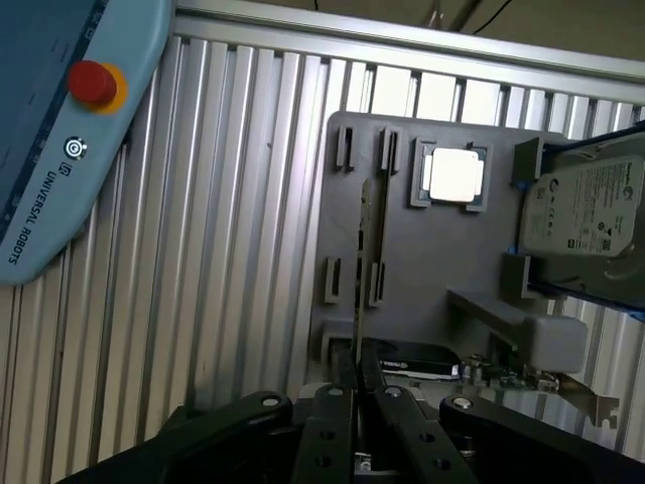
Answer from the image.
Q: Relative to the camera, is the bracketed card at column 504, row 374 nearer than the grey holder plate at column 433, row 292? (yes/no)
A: yes
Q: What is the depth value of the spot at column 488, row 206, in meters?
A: 0.34 m
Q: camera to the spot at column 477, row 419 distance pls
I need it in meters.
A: 0.10 m
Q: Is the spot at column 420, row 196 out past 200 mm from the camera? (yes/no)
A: yes
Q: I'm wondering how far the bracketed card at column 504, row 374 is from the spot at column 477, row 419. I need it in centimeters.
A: 22 cm
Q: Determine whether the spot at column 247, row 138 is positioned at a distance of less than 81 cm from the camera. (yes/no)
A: yes
